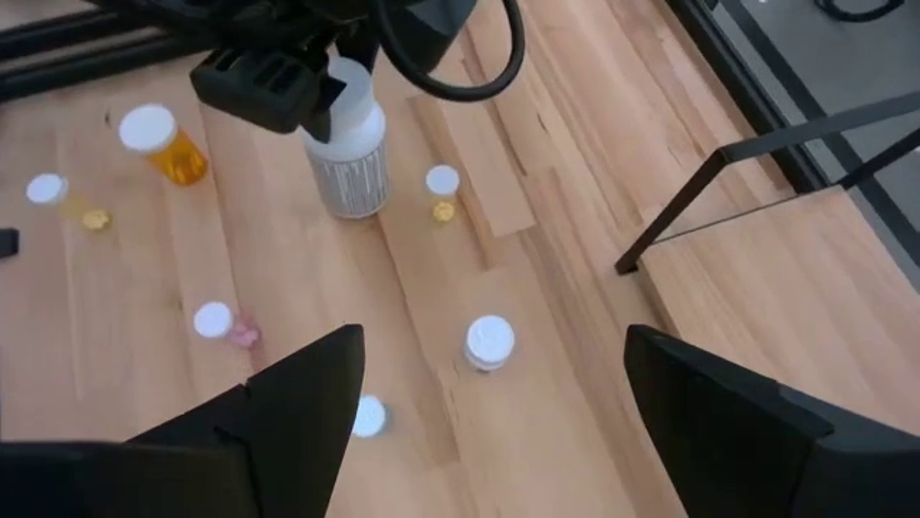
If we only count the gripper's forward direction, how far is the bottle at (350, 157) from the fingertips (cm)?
25.5 cm
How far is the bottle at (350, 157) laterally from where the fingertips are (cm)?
8.8 cm left
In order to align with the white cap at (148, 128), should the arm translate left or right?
left
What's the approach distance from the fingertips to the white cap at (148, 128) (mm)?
303 mm
